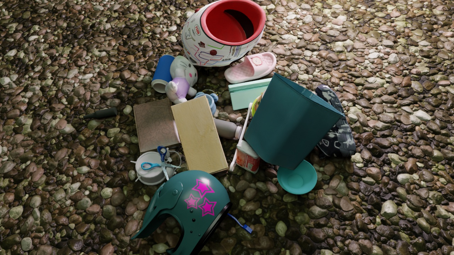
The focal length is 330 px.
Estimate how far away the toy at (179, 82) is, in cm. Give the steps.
Edges: (186, 58), (175, 104)
Actual size across the view ≈ 17.6 cm
Apparent size = √((186 − 175)² + (104 − 58)²) = 47 px
Depth = focal length × actual size / apparent size = 330 × 17.6 / 47 = 123.6 cm
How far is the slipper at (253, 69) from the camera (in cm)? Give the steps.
Edges: (224, 74), (276, 61)
Actual size across the view ≈ 21.3 cm
Apparent size = √((276 − 224)² + (74 − 61)²) = 54 px
Depth = focal length × actual size / apparent size = 330 × 21.3 / 54 = 130.2 cm
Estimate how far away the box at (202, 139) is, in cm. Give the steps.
Edges: (190, 99), (211, 174)
Actual size across the view ≈ 25.2 cm
Apparent size = √((211 − 190)² + (174 − 99)²) = 78 px
Depth = focal length × actual size / apparent size = 330 × 25.2 / 78 = 106.6 cm
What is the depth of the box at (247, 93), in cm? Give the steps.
Edges: (228, 86), (271, 79)
Actual size across the view ≈ 16.6 cm
Apparent size = √((271 − 228)² + (86 − 79)²) = 44 px
Depth = focal length × actual size / apparent size = 330 × 16.6 / 44 = 124.5 cm
